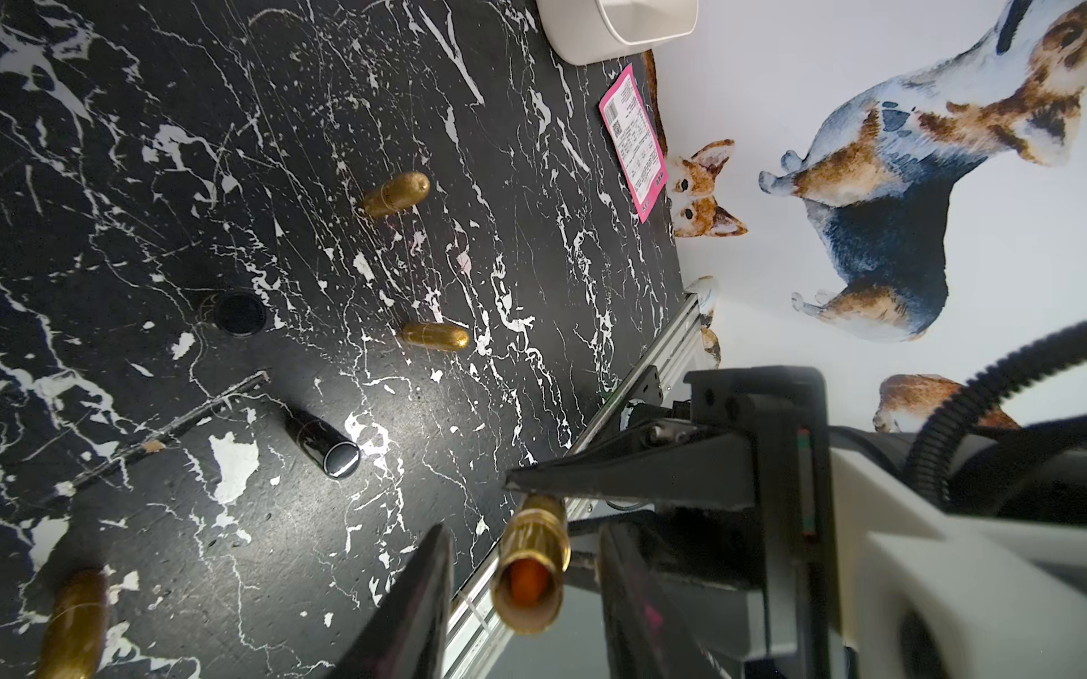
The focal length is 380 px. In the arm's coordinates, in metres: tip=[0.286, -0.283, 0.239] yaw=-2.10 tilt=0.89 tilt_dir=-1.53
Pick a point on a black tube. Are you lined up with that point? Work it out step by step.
Black tube: at (322, 441)
Spot straight below the gripper: (531, 546)
Gap right in the image ≈ 0.002 m
Gap up in the image ≈ -0.010 m (as if seen from straight overhead; perspective puts the point's pixel above the landing spot)
Image right, in the arm's axes = (cos(yaw), sin(yaw)) = (cos(-2.10), sin(-2.10)) = (-0.505, -0.863)
Image up, in the arm's axes = (-sin(yaw), cos(yaw)) = (0.863, -0.505)
Move = gap right × image right + gap up × image up = 0.002 × (-0.505, -0.863) + (-0.010) × (0.863, -0.505) = (-0.010, 0.003) m
Goal = tip + move = (0.286, -0.283) + (-0.010, 0.003) = (0.276, -0.280) m
Length of the move = √((-0.010)² + 0.003²) = 0.010 m
Lined up (within 0.02 m)? 0.010 < 0.02, so yes
